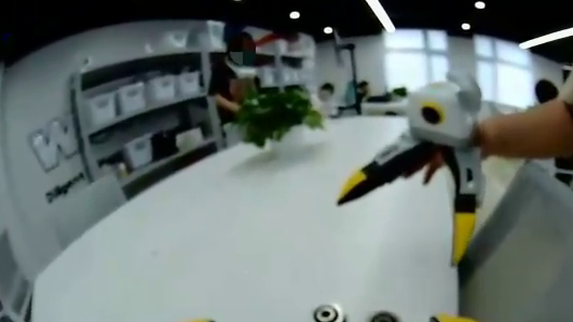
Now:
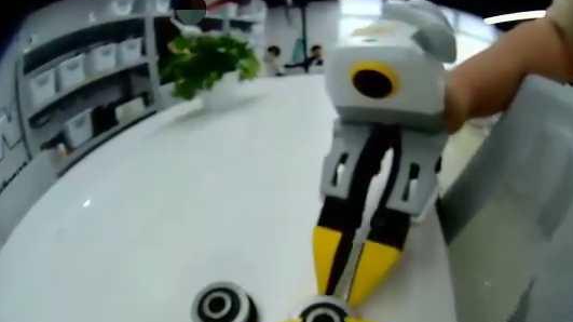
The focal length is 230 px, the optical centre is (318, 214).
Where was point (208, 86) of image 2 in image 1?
[278, 137]
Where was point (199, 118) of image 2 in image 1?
[270, 165]
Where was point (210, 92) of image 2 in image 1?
[280, 142]
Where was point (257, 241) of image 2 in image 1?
[342, 279]
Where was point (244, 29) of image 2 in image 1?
[295, 65]
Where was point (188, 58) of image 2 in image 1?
[260, 112]
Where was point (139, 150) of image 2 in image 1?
[220, 191]
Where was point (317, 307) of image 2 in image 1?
[380, 316]
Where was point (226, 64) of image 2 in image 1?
[293, 118]
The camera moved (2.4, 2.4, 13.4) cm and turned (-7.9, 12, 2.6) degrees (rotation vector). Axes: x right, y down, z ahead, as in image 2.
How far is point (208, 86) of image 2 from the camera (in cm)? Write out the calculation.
Match in image 1: (278, 137)
Lens distortion: too large to triangulate
Depth ≈ 59.5 cm
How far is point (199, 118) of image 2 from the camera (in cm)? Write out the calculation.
Match in image 1: (270, 165)
Lens distortion: too large to triangulate
Depth ≈ 63.1 cm
